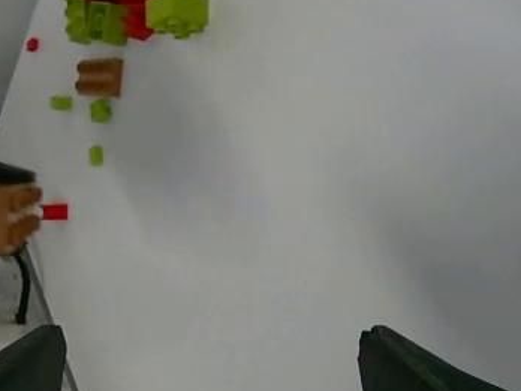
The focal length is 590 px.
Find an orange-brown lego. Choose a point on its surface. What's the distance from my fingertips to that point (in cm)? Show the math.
Where the fingertips would meet: at (210, 337), depth ≈ 14.9 cm
Orange-brown lego: at (12, 220), depth ≈ 27.9 cm
Forward = object depth − fingertip depth = 27.9 − 14.9 = 13.0 cm
Right of the fingertips ≈ -9.7 cm
Down from the fingertips ≈ -3.6 cm
Total distance = √(forward² + right² + down²) = √(13.0² + (-9.7)² + (-3.6)²) = 16.6 cm
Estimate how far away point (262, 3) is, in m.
0.368
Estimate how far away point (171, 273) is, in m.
0.443
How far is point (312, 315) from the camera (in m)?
0.336
